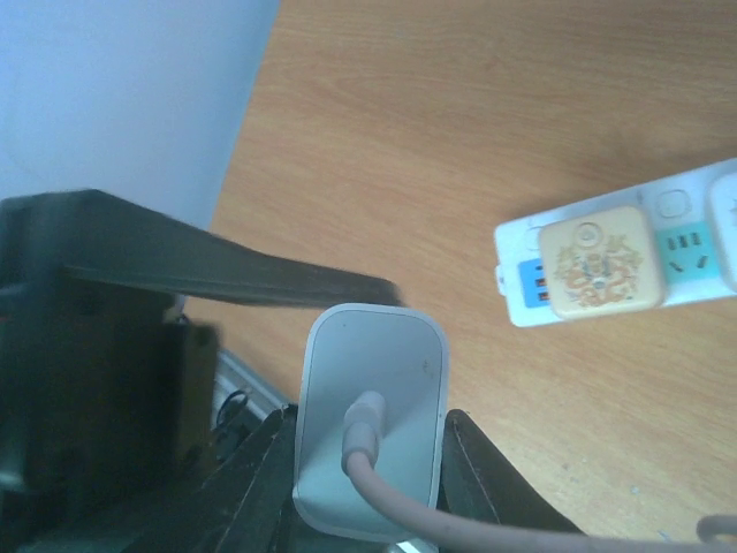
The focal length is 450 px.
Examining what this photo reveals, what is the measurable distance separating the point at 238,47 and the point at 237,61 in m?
0.02

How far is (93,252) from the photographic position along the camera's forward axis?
10.4cm

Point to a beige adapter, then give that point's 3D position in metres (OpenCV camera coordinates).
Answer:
(593, 263), at (0.125, -0.005, 0.246)

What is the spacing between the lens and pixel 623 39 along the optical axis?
327 millimetres

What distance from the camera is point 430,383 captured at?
8.6 centimetres

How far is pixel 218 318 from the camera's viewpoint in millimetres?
579

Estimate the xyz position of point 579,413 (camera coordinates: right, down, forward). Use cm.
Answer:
(15.5, 10.1, 32.5)

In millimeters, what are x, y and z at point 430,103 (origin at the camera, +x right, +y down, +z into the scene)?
(60, -158, 419)

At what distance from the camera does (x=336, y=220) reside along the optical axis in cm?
47.4

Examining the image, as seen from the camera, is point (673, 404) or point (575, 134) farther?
point (575, 134)

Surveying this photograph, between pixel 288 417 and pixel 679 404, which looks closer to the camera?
pixel 288 417

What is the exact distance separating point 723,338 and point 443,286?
7.73 inches

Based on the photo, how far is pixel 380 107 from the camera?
452mm

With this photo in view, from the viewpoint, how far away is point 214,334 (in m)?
0.16

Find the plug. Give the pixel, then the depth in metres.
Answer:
[369,432], 0.075 metres

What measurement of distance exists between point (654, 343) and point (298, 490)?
11.77 inches

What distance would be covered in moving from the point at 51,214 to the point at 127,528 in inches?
3.03

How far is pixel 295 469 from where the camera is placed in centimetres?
8.7
